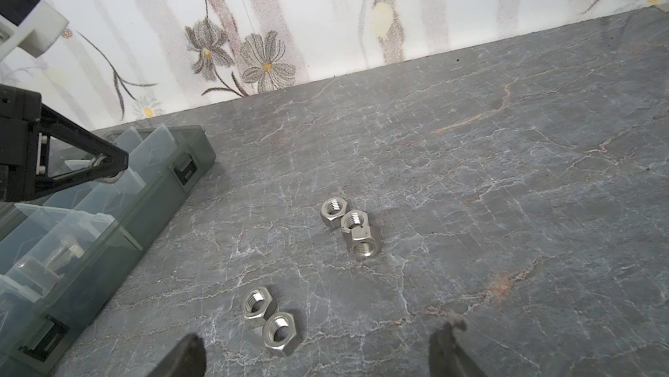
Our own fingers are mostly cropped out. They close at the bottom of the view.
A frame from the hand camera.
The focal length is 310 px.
the silver nut at (x=280, y=331) L/R of the jaws: Left
gripper advance to level with the silver nut at (x=280, y=331): 9.9 cm
